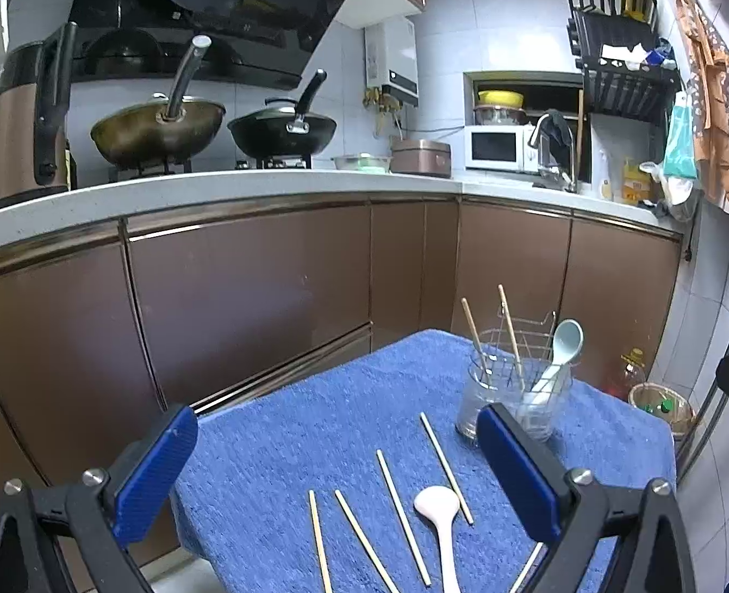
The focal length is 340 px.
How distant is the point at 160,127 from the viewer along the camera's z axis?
0.495m

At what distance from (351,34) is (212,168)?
1072 mm

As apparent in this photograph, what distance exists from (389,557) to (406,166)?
5.362 ft

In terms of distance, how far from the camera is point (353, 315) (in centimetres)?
83.0

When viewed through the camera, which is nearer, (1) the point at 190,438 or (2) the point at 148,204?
(1) the point at 190,438

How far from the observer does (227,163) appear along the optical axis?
3.382ft

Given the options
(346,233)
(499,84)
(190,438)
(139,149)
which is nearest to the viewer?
(190,438)

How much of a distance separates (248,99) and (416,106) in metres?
1.053

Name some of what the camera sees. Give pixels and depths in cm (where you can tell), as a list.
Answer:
- pale blue spoon (558, 360): 37.0 cm
- blue towel (321, 420): 44.6 cm
- white spoon (443, 531): 25.7 cm
- clear utensil holder (514, 393)

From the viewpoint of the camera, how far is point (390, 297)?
949mm

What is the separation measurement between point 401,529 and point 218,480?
21.2 centimetres

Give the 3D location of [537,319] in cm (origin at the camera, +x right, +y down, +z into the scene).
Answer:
(67.3, 8.4, 116.7)

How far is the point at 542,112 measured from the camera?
1470mm

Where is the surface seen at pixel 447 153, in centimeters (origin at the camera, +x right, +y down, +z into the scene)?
(42.5, -72.0, 153.9)

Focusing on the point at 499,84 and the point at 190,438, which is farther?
the point at 499,84

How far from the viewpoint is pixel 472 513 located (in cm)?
28.9

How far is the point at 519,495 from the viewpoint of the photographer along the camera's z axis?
0.255ft

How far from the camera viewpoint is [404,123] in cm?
180.2
